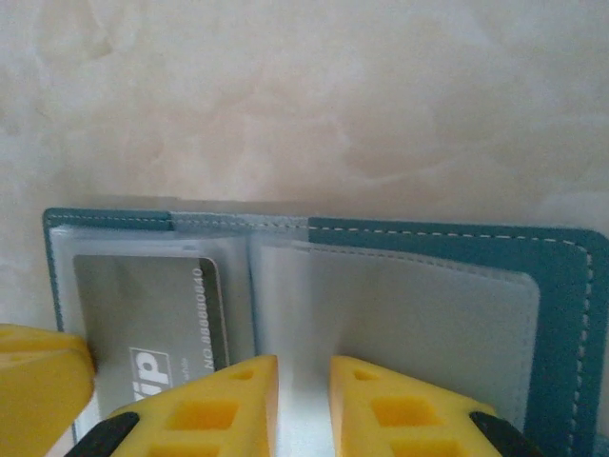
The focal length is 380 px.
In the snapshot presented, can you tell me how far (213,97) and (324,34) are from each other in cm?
3.3

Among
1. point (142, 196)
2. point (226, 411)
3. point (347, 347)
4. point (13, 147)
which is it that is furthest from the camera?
point (13, 147)

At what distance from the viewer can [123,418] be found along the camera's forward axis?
6.2cm

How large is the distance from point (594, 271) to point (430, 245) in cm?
3.0

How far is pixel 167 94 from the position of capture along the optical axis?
10.5 cm

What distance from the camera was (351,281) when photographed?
0.091m

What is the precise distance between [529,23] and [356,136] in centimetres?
3.8

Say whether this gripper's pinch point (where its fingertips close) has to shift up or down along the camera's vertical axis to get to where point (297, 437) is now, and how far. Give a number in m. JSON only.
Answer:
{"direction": "down", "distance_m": 0.022}

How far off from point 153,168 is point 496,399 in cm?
10.8

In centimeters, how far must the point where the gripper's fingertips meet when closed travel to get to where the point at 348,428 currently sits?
2.5

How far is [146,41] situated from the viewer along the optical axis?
0.105 m

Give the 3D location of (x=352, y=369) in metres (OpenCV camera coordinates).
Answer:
(0.010, 0.030, 0.081)

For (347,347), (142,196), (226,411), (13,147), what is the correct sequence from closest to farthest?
(226,411), (347,347), (142,196), (13,147)

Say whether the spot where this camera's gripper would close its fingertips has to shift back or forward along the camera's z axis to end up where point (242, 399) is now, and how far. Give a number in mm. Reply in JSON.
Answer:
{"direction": "back", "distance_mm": 25}

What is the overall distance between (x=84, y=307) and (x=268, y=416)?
8.1 cm

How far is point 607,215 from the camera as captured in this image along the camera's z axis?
67 mm

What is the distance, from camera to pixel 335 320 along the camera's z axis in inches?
3.72

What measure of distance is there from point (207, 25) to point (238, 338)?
0.273ft

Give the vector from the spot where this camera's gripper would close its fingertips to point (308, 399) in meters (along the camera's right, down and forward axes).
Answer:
(0.000, 0.010, 0.008)

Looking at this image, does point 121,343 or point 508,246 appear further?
point 121,343

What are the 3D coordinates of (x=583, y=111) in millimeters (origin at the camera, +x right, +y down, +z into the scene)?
(50, -22, 66)

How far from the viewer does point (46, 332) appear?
119 mm

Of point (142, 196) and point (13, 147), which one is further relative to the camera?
point (13, 147)

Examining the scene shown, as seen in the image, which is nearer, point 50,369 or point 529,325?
point 529,325

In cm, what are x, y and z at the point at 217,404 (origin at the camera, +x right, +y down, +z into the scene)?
(-1.6, 3.2, 7.0)

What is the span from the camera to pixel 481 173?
75 mm

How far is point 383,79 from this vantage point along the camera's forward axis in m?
0.080
